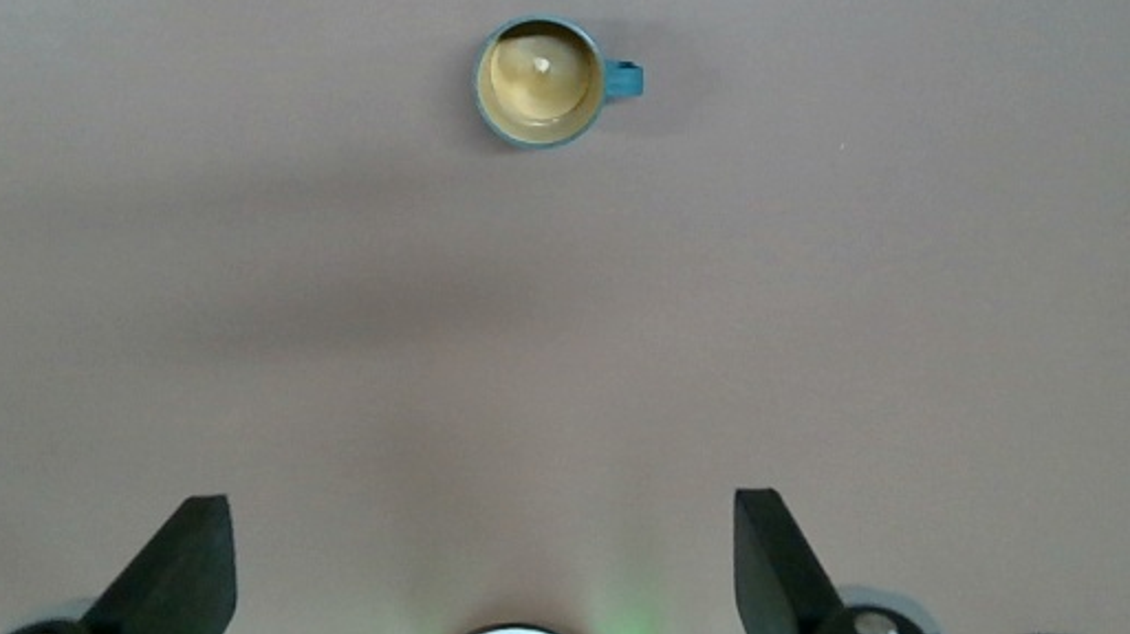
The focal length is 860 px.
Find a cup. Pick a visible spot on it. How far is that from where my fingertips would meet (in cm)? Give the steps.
Where the fingertips would meet: at (484, 507), depth: about 16.4 cm
Cup: at (542, 78), depth: about 60.9 cm
Forward = object depth - fingertip depth = 60.9 - 16.4 = 44.5 cm
Right of the fingertips: about 1.2 cm
Down from the fingertips: about -14.5 cm
Distance = sqrt(forward^2 + right^2 + down^2) = sqrt(44.5^2 + 1.2^2 + (-14.5)^2) = 46.8 cm
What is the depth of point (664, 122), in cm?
62.2
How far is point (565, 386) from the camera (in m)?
0.670
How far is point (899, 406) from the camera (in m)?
0.665
